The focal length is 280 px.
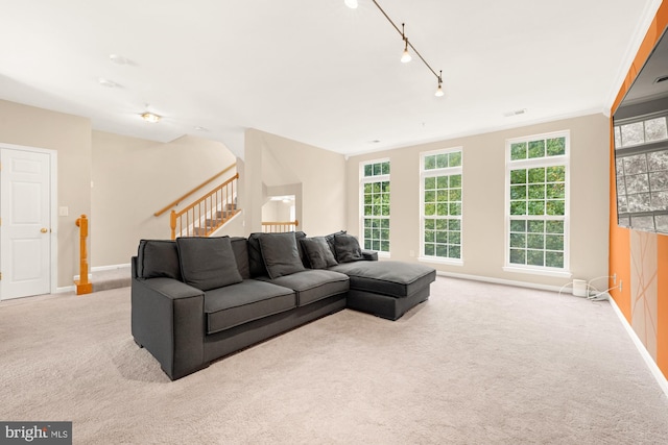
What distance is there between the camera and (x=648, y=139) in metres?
1.75

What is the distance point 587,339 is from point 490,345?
3.25ft

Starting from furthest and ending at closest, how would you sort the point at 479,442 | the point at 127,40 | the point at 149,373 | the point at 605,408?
the point at 127,40 → the point at 149,373 → the point at 605,408 → the point at 479,442

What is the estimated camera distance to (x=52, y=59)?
282cm

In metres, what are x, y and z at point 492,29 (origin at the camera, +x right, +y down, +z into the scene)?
(1.30, -1.58, 2.33)

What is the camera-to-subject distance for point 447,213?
5.48 meters

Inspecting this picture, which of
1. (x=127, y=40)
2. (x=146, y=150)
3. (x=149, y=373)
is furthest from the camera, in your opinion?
(x=146, y=150)

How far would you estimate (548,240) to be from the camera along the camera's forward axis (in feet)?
14.7

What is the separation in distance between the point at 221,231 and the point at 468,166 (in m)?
5.16

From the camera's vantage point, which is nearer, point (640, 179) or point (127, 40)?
point (640, 179)

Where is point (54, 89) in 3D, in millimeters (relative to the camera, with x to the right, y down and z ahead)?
(-3392, -1623, 3447)

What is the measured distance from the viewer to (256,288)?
8.67ft

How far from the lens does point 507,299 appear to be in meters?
3.92

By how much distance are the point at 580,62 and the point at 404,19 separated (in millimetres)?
1992

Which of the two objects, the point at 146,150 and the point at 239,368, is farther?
the point at 146,150

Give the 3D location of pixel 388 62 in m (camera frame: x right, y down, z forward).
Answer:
(0.54, -1.59, 2.81)

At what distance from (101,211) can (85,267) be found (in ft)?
5.32

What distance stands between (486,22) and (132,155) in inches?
248

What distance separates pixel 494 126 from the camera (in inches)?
188

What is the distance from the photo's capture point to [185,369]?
1986 mm

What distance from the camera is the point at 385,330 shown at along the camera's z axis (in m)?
2.82

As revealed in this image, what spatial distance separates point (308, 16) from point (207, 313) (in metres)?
2.37

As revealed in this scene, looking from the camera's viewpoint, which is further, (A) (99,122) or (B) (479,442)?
(A) (99,122)
